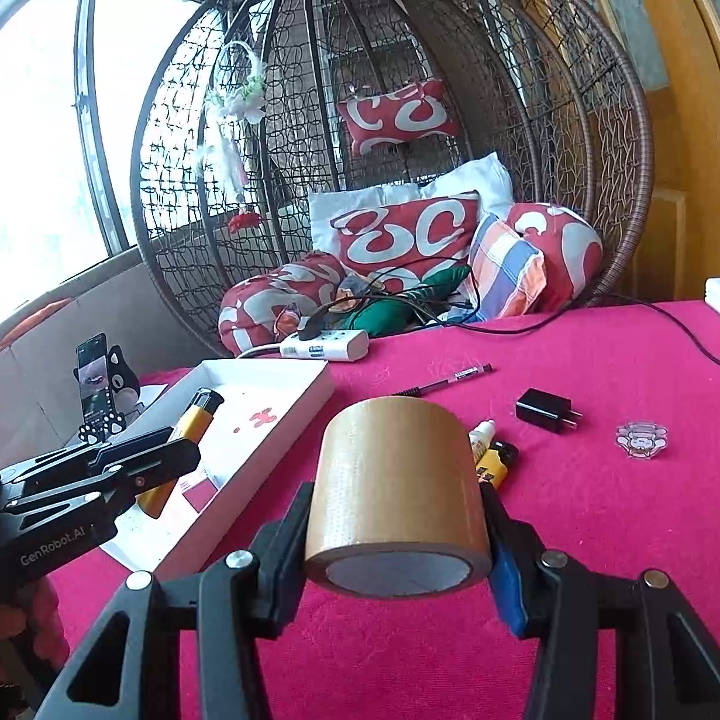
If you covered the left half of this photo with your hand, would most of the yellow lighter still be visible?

no

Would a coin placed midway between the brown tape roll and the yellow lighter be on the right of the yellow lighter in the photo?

yes

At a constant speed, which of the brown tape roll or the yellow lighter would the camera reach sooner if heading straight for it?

the brown tape roll

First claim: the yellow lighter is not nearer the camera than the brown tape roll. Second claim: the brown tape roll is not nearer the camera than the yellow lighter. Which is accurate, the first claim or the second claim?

the first claim

